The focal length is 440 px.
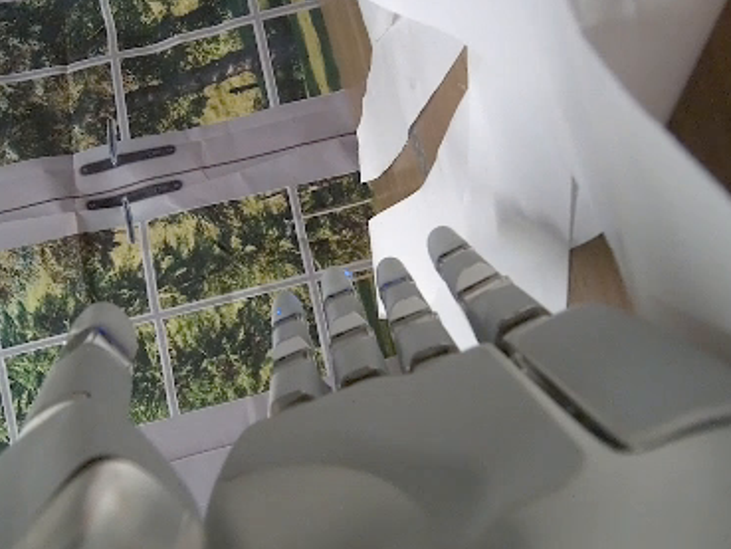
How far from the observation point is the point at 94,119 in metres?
0.533

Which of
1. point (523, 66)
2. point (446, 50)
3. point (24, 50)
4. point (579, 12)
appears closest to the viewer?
point (579, 12)

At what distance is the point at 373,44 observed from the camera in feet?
1.151

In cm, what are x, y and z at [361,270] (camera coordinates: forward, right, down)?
(57.4, -0.9, -0.5)

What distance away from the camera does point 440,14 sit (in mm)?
183

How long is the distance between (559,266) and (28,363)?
58.4 cm

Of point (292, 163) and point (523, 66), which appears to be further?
point (292, 163)

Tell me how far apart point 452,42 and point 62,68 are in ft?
1.894

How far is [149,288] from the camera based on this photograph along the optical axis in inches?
20.49

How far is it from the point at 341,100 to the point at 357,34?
0.173 metres

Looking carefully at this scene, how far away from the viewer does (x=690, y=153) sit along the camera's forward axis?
0.107 metres

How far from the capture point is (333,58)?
0.581m

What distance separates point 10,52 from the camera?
1.734 feet

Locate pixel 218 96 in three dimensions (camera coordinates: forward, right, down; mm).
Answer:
(560, -197, -218)

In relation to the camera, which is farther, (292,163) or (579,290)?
(292,163)

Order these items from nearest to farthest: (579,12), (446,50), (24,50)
1. (579,12)
2. (446,50)
3. (24,50)

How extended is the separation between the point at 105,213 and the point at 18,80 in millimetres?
211

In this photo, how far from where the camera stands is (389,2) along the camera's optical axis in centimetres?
19.6

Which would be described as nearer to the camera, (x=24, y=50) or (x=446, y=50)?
(x=446, y=50)

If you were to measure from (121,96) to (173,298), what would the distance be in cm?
26.1

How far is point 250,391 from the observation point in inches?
21.09

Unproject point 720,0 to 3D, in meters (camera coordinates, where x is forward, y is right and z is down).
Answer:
(0.079, 0.056, -0.040)

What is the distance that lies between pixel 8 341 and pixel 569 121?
0.616 metres
